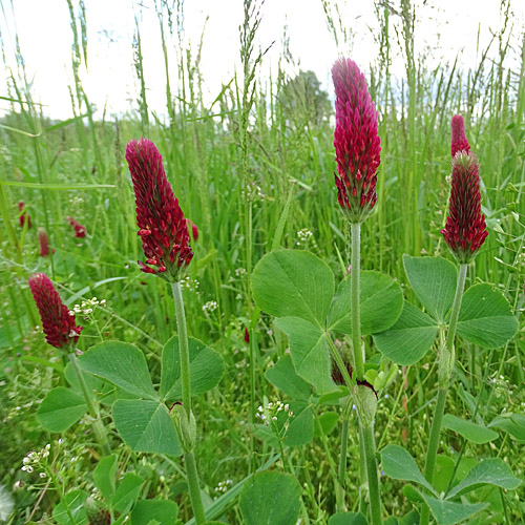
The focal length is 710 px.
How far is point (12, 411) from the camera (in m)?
0.29
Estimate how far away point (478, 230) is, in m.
0.23
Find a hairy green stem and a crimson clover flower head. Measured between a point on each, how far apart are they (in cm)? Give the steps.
Hairy green stem: pixel (356, 300), depth ≈ 20.9 cm
Crimson clover flower head: pixel (355, 142), depth ≈ 21.0 cm
Difference in the image plane ≈ 4.7 cm
Depth difference = 21.0 - 20.9 = 0.1 cm
Distance = sqrt(difference in the image plane^2 + depth difference^2) = sqrt(4.7^2 + 0.1^2) = 4.7 cm
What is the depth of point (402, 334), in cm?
23.4
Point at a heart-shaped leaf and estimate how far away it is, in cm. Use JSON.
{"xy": [293, 286], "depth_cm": 23.4}
